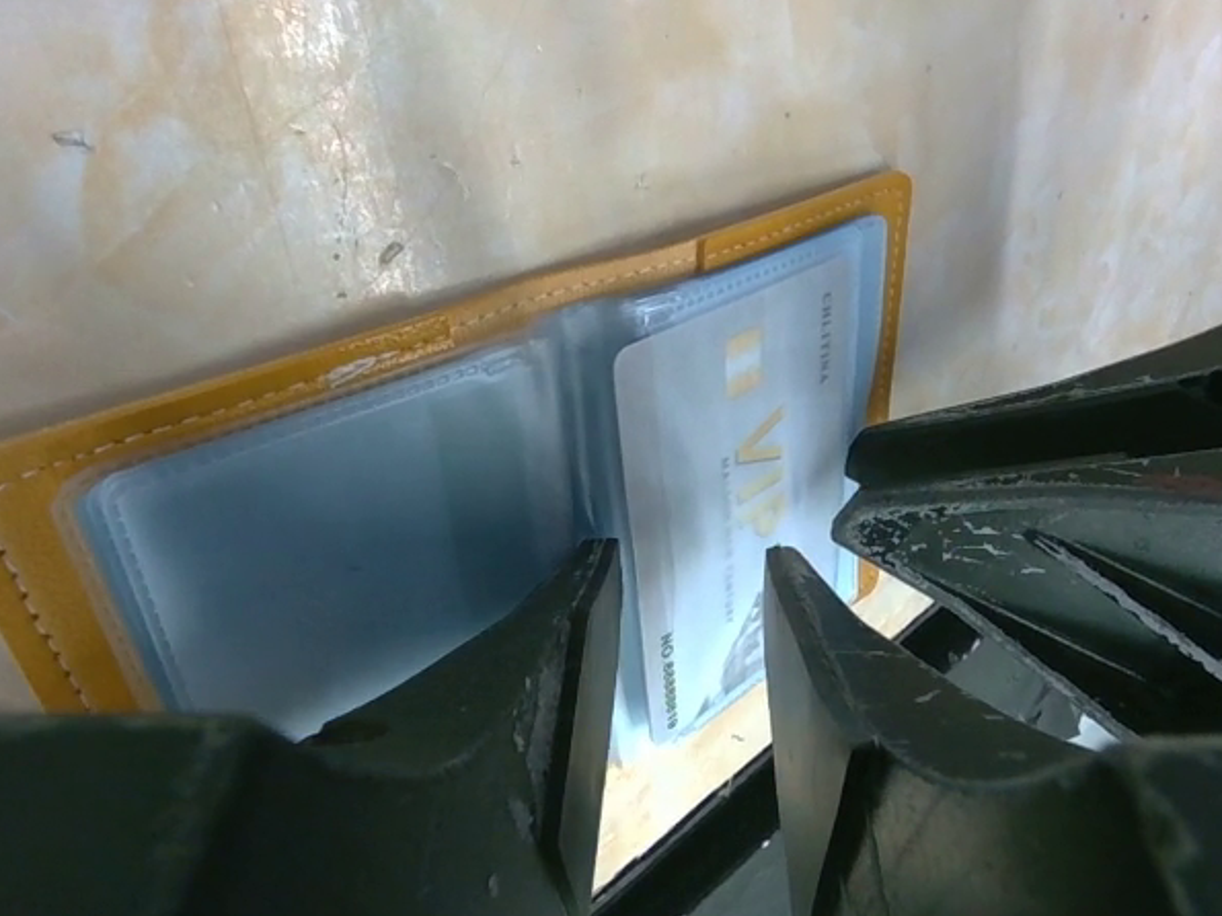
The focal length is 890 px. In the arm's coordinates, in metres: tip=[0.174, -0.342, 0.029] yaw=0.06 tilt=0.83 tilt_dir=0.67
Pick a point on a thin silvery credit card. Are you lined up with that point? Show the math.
Thin silvery credit card: pixel (738, 380)
Spot straight below the gripper: (657, 553)
Gap right in the image ≈ 0.018 m
Gap up in the image ≈ 0.027 m
Image right, in the arm's axes = (cos(yaw), sin(yaw)) = (cos(0.06), sin(0.06)) = (0.998, 0.060)
Image up, in the arm's axes = (-sin(yaw), cos(yaw)) = (-0.060, 0.998)
Move = gap right × image right + gap up × image up = 0.018 × (0.998, 0.060) + 0.027 × (-0.060, 0.998) = (0.016, 0.028) m
New position = tip + move = (0.174, -0.342) + (0.016, 0.028) = (0.190, -0.314) m
Distance to move = √(0.016² + 0.028²) = 0.032 m
Lined up (within 0.02 m)? 0.032 ≥ 0.02, so no
